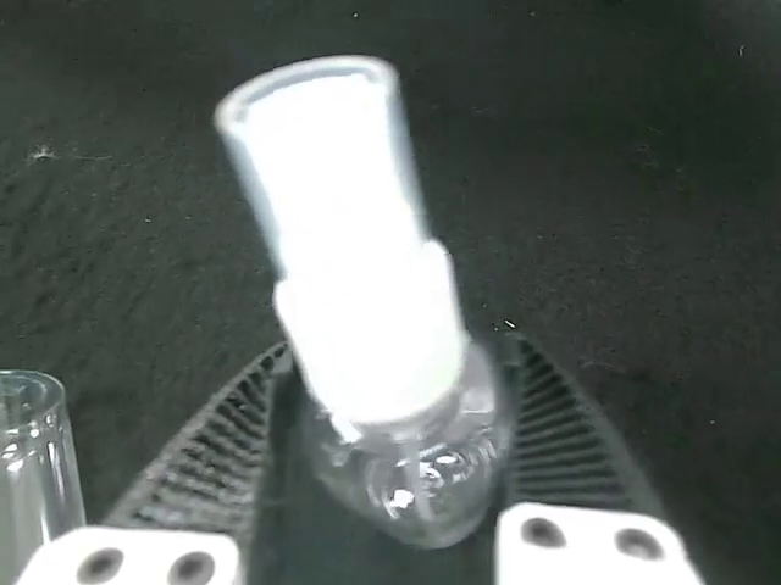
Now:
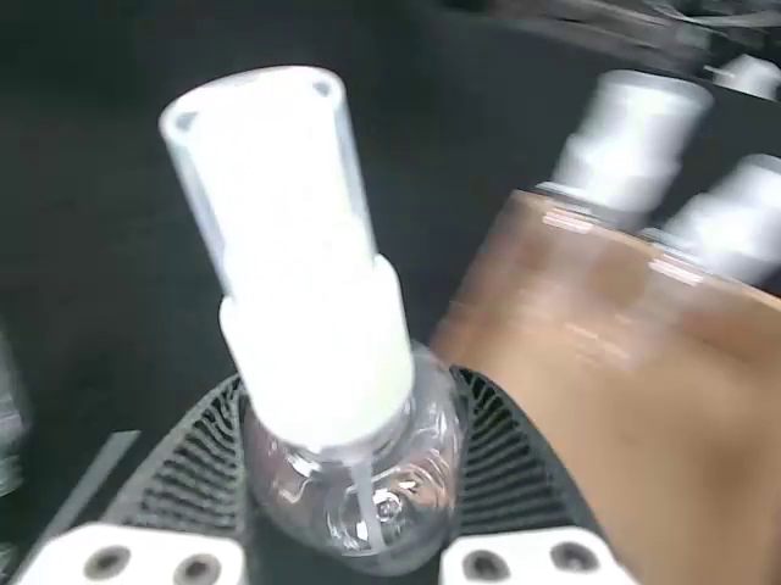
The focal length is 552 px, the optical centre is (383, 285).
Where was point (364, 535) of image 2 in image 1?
moved
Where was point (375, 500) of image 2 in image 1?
moved
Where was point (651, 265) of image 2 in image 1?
out of view
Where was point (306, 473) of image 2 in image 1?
moved
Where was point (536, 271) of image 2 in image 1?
out of view
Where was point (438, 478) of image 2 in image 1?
moved
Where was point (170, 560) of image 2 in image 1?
on the gripper
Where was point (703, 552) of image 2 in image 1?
out of view
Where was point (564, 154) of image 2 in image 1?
out of view
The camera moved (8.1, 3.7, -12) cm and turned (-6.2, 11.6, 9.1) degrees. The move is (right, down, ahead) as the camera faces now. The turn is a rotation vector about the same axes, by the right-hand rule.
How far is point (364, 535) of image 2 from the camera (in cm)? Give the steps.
Same point in image 1: it moved, so can't triangulate
Depth: about 10.8 cm
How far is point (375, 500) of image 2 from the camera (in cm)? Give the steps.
Same point in image 1: it moved, so can't triangulate
Depth: about 11.1 cm
